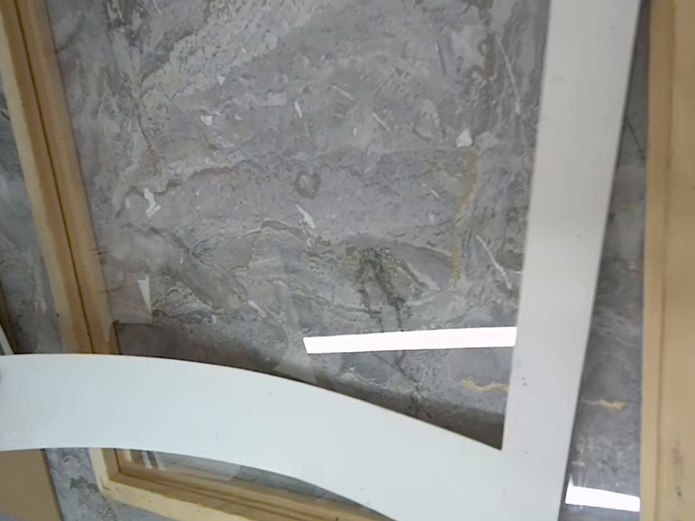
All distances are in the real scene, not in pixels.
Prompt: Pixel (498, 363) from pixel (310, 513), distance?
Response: ~13.0 cm

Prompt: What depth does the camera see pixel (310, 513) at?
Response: ~24.3 cm

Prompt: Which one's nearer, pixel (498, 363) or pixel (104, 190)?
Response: Pixel (498, 363)

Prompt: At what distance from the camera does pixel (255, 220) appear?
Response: ~24.1 cm

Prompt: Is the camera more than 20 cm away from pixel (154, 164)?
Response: Yep

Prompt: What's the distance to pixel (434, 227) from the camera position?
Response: ~18.9 cm

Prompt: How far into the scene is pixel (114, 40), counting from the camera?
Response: ~27.8 cm

